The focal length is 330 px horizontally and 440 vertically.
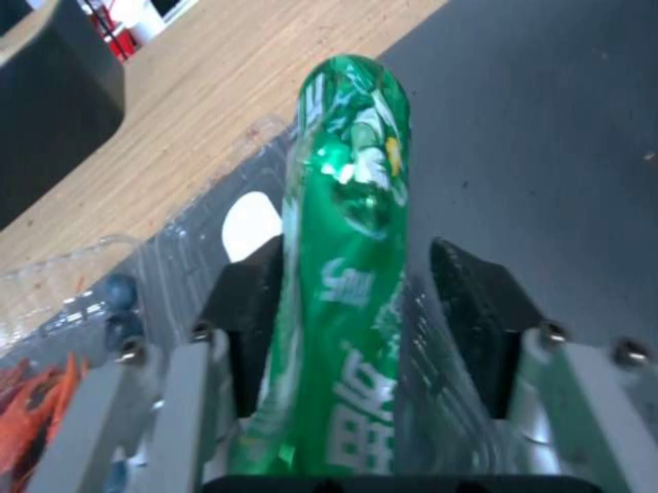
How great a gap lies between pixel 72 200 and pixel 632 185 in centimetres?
40.9

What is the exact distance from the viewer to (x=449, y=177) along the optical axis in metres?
0.17

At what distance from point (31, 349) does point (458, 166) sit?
28.6 centimetres

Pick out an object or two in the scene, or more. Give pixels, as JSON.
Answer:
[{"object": "green can", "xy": [347, 259]}, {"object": "clear plastic box", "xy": [171, 253]}]

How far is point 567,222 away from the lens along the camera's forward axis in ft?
0.47

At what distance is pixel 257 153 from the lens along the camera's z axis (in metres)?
0.24

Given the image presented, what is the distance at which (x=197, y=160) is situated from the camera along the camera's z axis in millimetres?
265

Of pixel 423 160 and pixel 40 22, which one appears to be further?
pixel 40 22

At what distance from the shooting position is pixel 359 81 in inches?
4.57

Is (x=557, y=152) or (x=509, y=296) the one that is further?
(x=557, y=152)

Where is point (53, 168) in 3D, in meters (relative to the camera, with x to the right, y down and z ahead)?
(-0.273, -0.058, 0.322)

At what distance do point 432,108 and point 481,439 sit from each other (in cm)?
13.5

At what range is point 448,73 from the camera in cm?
20.1

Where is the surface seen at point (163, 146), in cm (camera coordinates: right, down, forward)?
(-14.9, -6.7, 29.2)

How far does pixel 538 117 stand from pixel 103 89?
36.5 cm

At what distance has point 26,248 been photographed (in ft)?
1.01

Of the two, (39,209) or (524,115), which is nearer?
(524,115)

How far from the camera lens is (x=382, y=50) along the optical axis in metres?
0.23
